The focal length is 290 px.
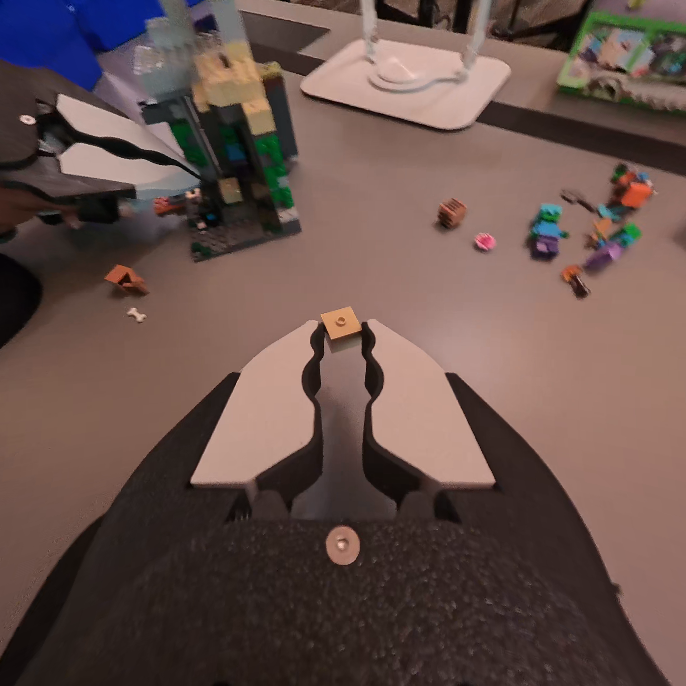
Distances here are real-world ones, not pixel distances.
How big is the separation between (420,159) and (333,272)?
0.539 feet

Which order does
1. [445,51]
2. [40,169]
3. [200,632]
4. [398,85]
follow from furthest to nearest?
[445,51]
[398,85]
[40,169]
[200,632]

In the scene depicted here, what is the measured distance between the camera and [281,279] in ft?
0.77

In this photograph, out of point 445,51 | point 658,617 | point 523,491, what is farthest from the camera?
point 445,51

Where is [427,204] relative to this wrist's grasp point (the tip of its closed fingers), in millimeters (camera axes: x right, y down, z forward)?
(77, -116, 117)

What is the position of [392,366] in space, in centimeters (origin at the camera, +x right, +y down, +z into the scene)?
(1.7, 0.8, 9.7)

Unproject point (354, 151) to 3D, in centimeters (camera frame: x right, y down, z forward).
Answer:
(1.2, -20.3, 30.6)

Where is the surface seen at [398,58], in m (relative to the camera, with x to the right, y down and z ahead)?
(0.071, -0.363, 0.368)

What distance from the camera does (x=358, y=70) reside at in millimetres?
376

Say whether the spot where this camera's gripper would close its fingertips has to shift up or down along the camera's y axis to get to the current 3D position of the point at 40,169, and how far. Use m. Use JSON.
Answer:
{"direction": "up", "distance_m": 0.105}

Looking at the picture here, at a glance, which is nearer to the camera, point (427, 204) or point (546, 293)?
point (546, 293)

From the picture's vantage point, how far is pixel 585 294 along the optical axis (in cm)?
20.4

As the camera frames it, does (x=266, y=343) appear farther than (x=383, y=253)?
No

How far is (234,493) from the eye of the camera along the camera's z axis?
62mm

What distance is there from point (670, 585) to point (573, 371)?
0.352 feet

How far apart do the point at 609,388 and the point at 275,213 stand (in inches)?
11.04

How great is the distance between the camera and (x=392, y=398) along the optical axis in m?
0.09

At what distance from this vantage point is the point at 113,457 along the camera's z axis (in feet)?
0.59

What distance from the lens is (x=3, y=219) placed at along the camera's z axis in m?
0.22

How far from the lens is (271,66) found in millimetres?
216

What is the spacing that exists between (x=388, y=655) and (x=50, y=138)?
33.7cm

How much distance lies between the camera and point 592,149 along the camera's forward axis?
0.28 meters

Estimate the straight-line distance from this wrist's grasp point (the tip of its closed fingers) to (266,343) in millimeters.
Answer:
86

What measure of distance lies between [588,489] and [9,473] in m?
0.34

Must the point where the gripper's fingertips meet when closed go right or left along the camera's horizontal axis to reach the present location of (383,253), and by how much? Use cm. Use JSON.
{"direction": "right", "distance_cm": 3.3}

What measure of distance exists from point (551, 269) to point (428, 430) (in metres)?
0.21

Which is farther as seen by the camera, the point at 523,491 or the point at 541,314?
the point at 541,314
